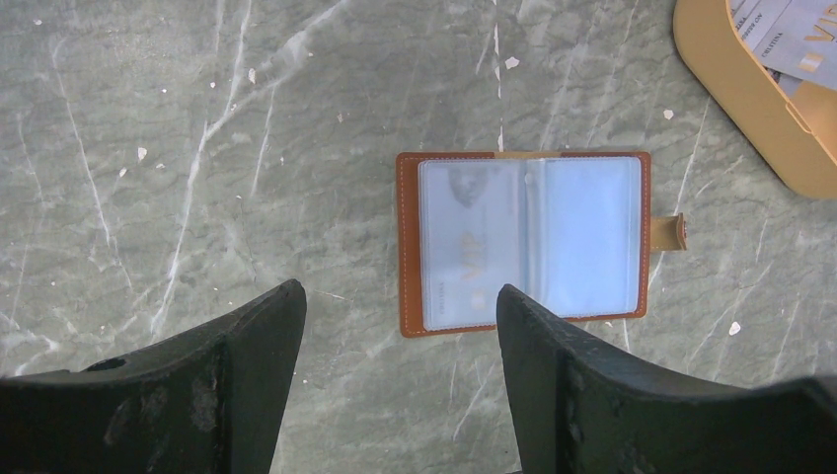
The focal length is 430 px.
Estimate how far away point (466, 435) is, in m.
0.264
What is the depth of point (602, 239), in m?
0.255
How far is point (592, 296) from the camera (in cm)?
25.7
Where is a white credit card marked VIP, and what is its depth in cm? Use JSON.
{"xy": [472, 188], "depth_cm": 23.9}
